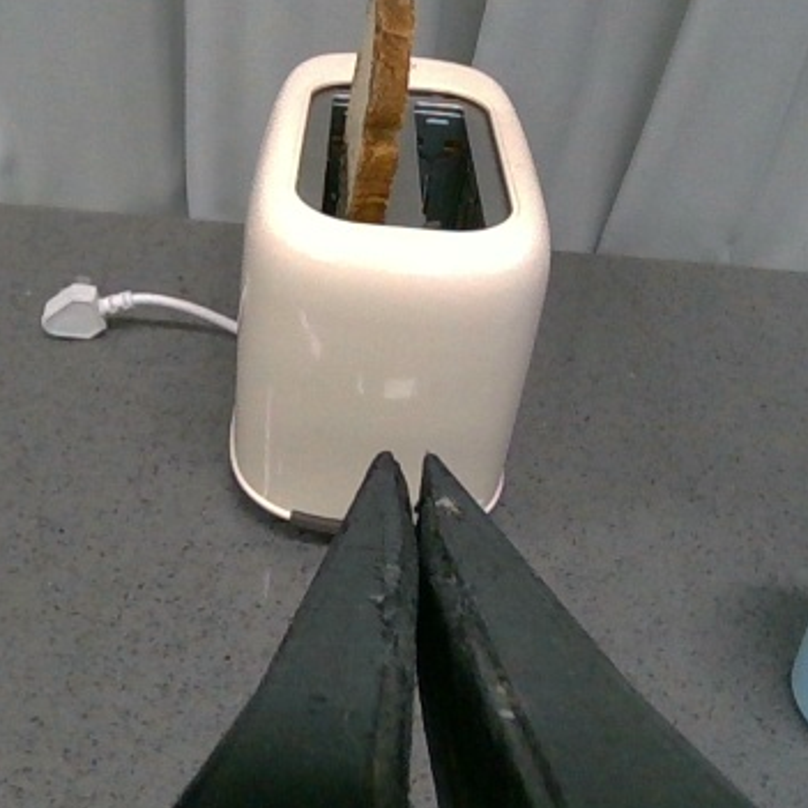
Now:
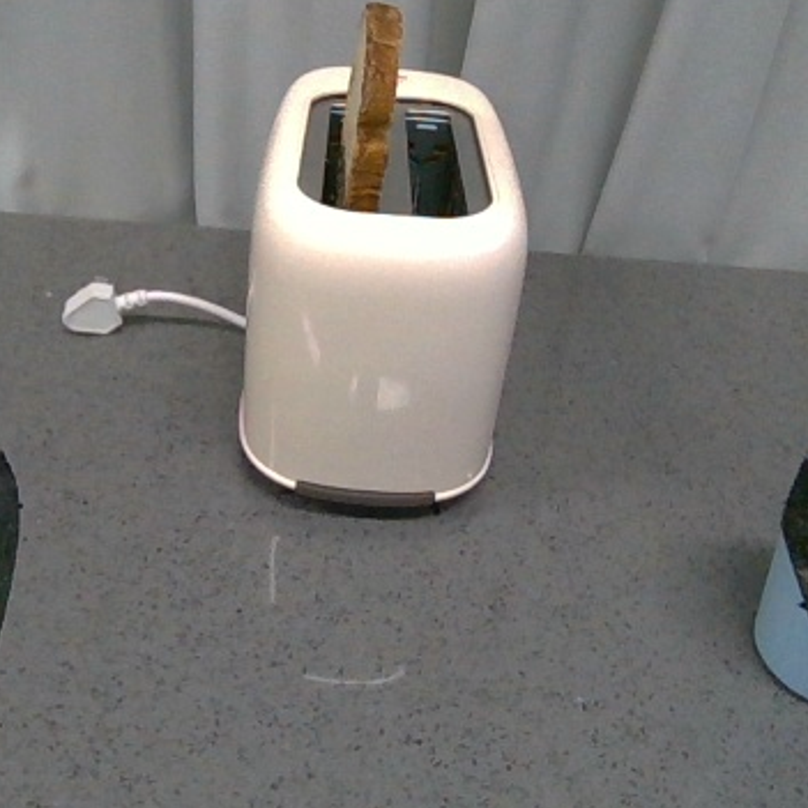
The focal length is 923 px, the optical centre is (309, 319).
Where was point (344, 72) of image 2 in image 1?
[348, 59]
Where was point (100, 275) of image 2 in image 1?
[83, 274]
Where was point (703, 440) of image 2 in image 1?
[729, 463]
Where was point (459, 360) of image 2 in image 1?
[472, 385]
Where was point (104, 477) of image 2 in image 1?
[83, 502]
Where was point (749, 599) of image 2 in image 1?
[783, 646]
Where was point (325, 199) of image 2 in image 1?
[326, 203]
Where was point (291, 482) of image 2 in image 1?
[285, 512]
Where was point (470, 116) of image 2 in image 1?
[486, 111]
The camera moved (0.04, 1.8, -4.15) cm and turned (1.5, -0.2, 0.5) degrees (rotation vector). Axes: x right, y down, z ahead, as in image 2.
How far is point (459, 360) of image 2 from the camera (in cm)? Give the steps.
Match in image 1: (472, 385)
Lens distortion: small
Corrected for the turn = (472, 385) rotated by (-1.5, 0.2, -0.5) degrees = (476, 408)
Parallax in y = 408 - 360 = 48 px
Pixels from centre = 408 - 319 = 89 px
Depth = (focal length · move down - pixels from centre · move ahead) / parallax = (923 · 1.8 - 89 · (-4.15)) / 48 = (1661.4 - (-369.35)) / 48 = 2030.75 / 48 = 42.3 cm
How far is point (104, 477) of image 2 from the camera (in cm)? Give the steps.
Match in image 1: (83, 502)
Lens distortion: small
Corrected for the turn = (83, 502) rotated by (-1.5, 0.2, -0.5) degrees = (87, 529)
Parallax in y = 529 - 477 = 52 px
Pixels from centre = 529 - 319 = 210 px
Depth = (focal length · move down - pixels from centre · move ahead) / parallax = (923 · 1.8 - 210 · (-4.15)) / 52 = (1661.4 - (-871.5)) / 52 = 2532.9 / 52 = 48.7 cm
